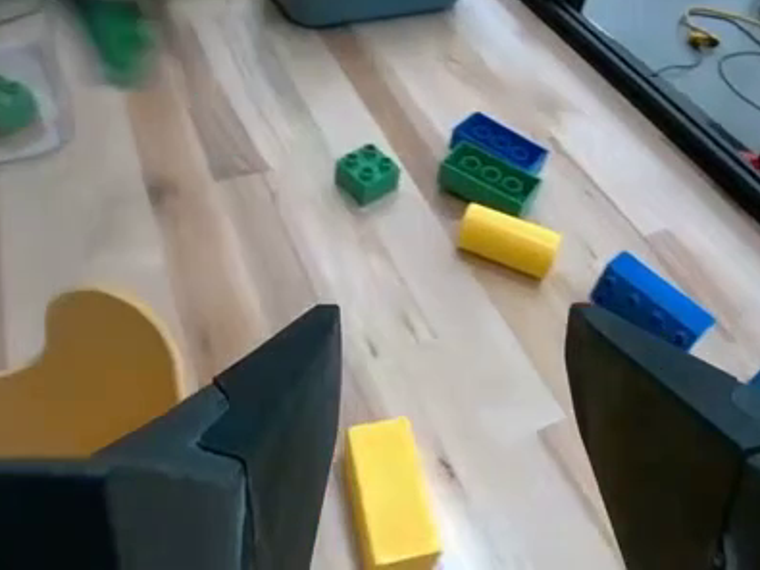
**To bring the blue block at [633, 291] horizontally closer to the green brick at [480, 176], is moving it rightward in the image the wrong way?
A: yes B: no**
A

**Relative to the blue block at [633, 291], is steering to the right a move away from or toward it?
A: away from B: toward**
B

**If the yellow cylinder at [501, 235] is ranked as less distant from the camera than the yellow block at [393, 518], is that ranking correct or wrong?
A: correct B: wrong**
B

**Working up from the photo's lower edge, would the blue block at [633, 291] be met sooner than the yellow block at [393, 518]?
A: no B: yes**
A

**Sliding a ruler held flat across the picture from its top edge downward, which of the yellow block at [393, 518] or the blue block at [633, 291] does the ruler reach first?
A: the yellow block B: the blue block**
B

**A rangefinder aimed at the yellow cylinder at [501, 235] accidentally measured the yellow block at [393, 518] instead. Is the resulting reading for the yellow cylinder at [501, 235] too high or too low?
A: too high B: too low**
B

